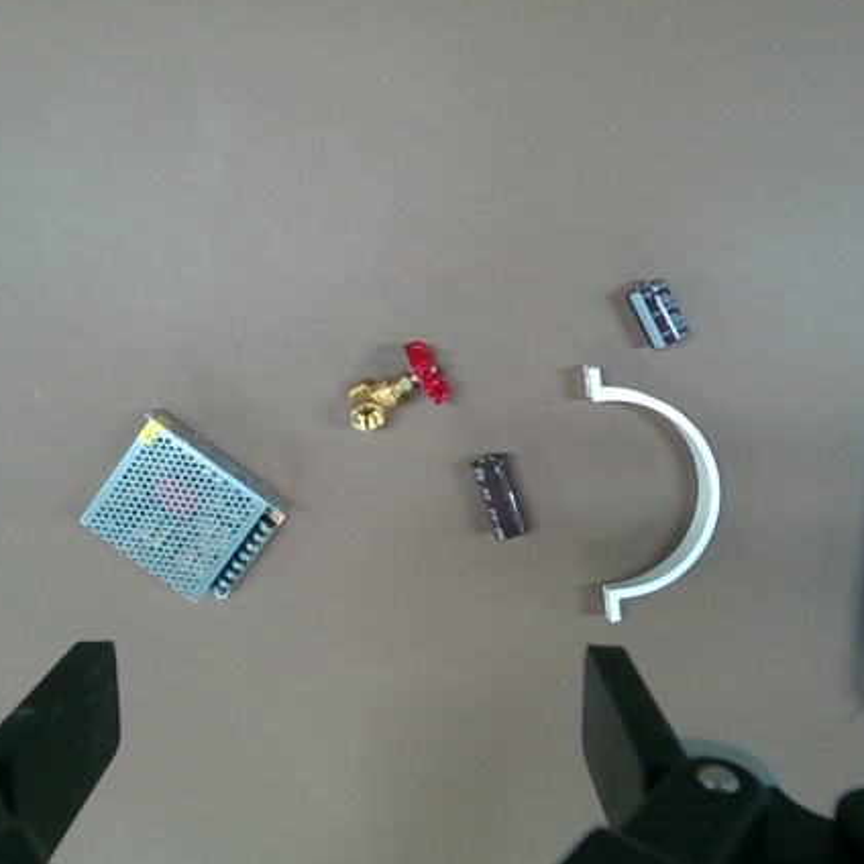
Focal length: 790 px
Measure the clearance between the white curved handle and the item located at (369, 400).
10 cm

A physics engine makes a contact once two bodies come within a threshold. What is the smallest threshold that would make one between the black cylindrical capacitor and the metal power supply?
14 cm

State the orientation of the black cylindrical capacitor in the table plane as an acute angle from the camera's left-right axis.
74°

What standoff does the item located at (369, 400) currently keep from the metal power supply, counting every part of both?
8 cm

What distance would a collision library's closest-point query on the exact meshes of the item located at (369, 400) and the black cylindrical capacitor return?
6 cm

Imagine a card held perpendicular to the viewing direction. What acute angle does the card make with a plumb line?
81°

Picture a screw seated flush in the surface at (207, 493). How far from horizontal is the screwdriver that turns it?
82°

